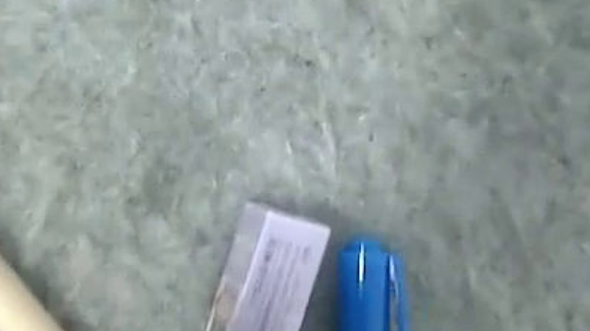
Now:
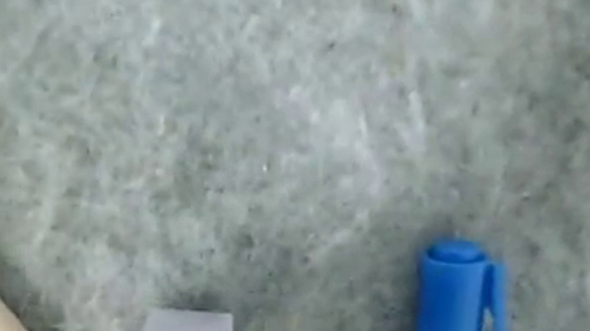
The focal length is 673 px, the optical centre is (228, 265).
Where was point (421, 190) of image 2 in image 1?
[336, 201]
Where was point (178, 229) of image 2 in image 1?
[146, 230]
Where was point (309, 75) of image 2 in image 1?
[246, 111]
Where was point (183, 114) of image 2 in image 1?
[150, 139]
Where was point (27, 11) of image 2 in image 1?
[33, 57]
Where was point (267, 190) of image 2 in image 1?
[216, 200]
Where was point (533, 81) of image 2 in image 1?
[412, 118]
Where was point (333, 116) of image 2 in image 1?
[265, 141]
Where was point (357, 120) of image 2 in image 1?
[284, 146]
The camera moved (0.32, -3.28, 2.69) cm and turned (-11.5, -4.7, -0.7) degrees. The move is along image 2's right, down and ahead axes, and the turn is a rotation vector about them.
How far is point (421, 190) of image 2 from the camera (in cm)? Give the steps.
Match in image 1: (336, 201)
Lens distortion: small
With the camera's turn undone = (336, 201) rotated by (11.5, 4.7, 0.7) degrees = (401, 59)
Shift in y = 59 - 190 = -131 px
Pixels from centre = 59 - 265 = -206 px
Depth = (focal length * move down - pixels from centre * move ahead) / shift = (673 * (-3.28) - (-206) * 2.69) / (-131) = (-2207.44 - (-554.14)) / (-131) = -1653.3 / (-131) = 12.6 cm
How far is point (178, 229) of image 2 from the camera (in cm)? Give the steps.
Match in image 1: (146, 230)
Lens distortion: small
With the camera's turn undone = (146, 230) rotated by (11.5, 4.7, 0.7) degrees = (201, 91)
Shift in y = 91 - 229 = -138 px
Pixels from centre = 91 - 265 = -174 px
Depth = (focal length * move down - pixels from centre * move ahead) / shift = (673 * (-3.28) - (-174) * 2.69) / (-138) = (-2207.44 - (-468.06)) / (-138) = -1739.38 / (-138) = 12.6 cm
